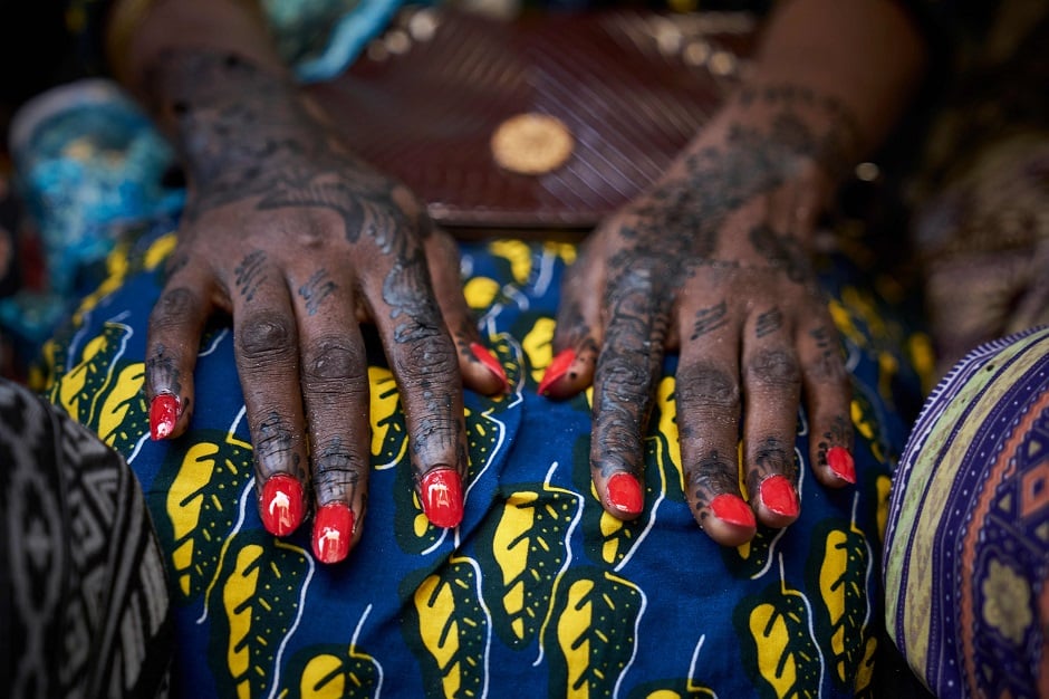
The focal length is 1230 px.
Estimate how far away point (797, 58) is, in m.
0.607
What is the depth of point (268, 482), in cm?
40.4
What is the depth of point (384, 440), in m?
0.431
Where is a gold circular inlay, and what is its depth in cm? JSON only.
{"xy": [531, 143], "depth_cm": 58.8}
